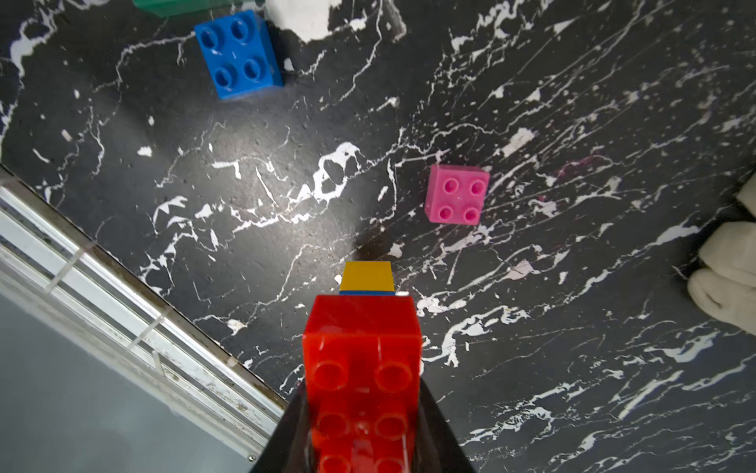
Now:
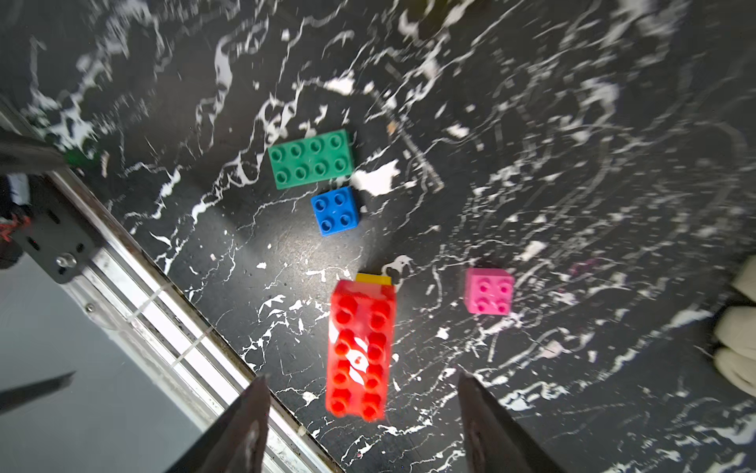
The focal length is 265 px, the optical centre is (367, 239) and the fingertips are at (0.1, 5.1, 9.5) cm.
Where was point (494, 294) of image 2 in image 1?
[463, 197]
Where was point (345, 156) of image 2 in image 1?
out of view
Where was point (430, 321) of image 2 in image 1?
[382, 234]
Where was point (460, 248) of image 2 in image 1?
[424, 135]
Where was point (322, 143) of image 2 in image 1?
out of view
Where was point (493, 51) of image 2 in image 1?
out of view
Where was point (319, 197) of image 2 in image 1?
[207, 26]
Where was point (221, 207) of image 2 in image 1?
[59, 48]
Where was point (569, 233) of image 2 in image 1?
[566, 118]
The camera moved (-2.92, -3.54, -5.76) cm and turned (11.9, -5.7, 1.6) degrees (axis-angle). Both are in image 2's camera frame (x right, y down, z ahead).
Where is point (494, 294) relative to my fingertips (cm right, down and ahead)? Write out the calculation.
In image 1: (463, 197)
Lens distortion: small, but non-square pixels can throw off triangulation
Depth ≈ 22.0 cm
Right of the camera ≈ 10.6 cm
Down from the camera ≈ 4.2 cm
From the fingertips = (right, down, depth) − fingertips = (10.6, 4.2, 22.0) − (0.1, 5.1, 9.5) = (10.5, -0.9, 12.5) cm
Between the fingers? no
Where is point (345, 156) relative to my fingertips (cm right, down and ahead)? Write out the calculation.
In image 1: out of view, so can't triangulate
Depth ≈ 20.6 cm
Right of the camera ≈ -1.7 cm
Down from the camera ≈ -6.0 cm
From the fingertips = (right, down, depth) − fingertips = (-1.7, -6.0, 20.6) − (0.1, 5.1, 9.5) = (-1.8, -11.1, 11.1) cm
Between the fingers? no
